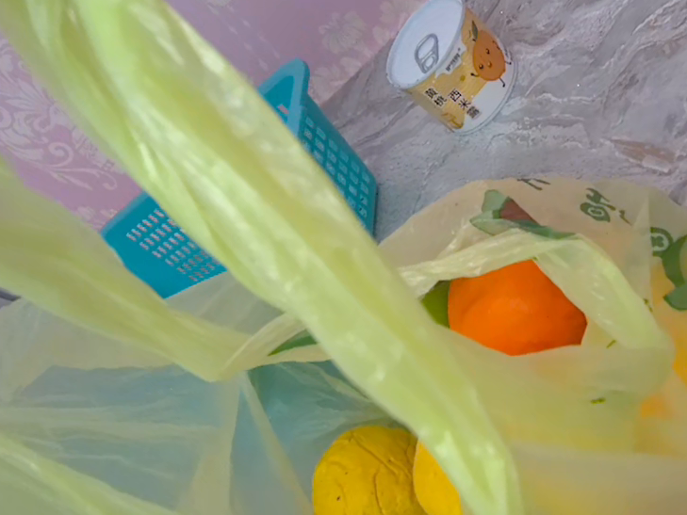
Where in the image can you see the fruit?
[514, 311]

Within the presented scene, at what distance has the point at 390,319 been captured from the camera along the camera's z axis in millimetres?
89

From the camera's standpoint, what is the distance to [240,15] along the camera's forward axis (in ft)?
2.16

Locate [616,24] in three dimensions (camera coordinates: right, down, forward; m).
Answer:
(0.178, -0.144, 0.380)

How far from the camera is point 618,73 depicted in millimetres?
363

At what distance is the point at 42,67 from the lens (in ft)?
0.31

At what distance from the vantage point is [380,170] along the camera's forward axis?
1.793ft

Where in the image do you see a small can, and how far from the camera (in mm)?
(450, 64), 420 mm

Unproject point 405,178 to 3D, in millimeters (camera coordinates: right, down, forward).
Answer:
(54, -60, 511)

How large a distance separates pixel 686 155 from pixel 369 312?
0.923ft

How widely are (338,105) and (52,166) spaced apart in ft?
1.17

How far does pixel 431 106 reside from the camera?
451mm

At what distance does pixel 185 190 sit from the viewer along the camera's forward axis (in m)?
0.09

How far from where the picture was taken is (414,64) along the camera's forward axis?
445 millimetres
